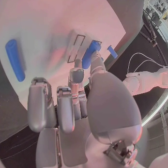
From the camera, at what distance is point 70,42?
10.5 cm

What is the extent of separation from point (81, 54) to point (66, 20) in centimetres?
6.8

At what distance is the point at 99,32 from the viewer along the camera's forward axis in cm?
13.0

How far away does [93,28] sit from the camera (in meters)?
0.113

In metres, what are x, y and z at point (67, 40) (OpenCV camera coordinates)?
(-0.029, -0.058, 0.099)

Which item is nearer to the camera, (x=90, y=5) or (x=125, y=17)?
(x=90, y=5)

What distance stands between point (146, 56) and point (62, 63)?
0.744 meters

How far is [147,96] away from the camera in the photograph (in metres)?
0.678

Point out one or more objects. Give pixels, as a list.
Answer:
- short blue peg (90, 54)
- board (41, 6)

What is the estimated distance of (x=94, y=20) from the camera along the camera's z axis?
0.096 metres

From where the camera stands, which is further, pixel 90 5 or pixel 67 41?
pixel 67 41

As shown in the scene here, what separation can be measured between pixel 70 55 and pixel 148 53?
29.21 inches

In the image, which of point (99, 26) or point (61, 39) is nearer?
point (61, 39)

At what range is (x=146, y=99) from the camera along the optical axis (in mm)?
691

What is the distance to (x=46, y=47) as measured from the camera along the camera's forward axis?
0.083 meters

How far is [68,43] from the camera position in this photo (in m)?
0.106

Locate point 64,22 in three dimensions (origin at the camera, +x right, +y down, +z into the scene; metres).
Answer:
(-0.029, -0.067, 0.072)

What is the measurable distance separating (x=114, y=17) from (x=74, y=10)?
112 mm
